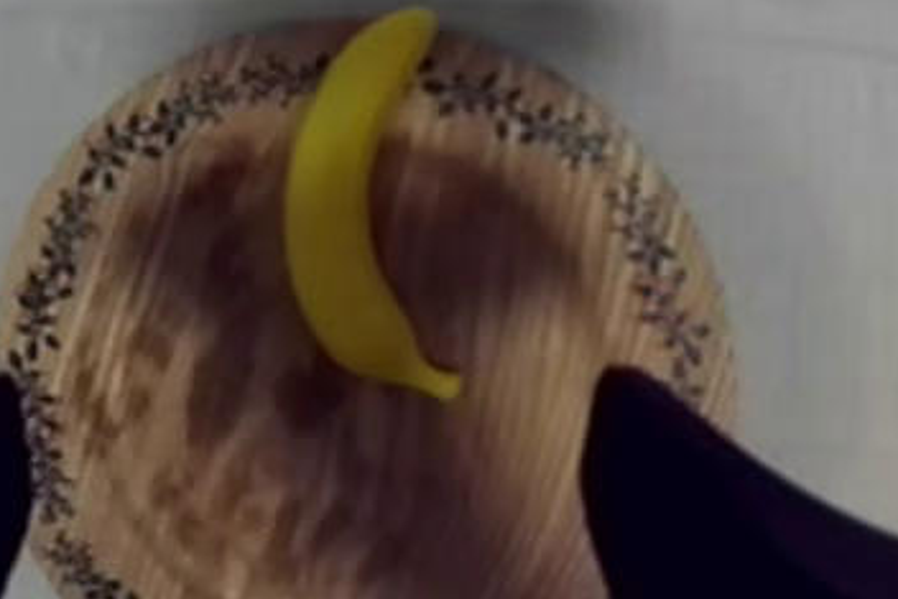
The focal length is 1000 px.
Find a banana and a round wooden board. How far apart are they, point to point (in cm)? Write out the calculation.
Banana: pixel (348, 304), depth ~ 36.3 cm
Round wooden board: pixel (294, 513), depth ~ 39.5 cm
Difference in the image plane ~ 9.5 cm
Depth difference = 39.5 - 36.3 = 3.2 cm
Distance = sqrt(difference in the image plane**2 + depth difference**2) = sqrt(9.5**2 + 3.2**2) = 10.0 cm
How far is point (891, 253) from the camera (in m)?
0.363
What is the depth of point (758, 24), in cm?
37.7
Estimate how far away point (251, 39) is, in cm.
39.7
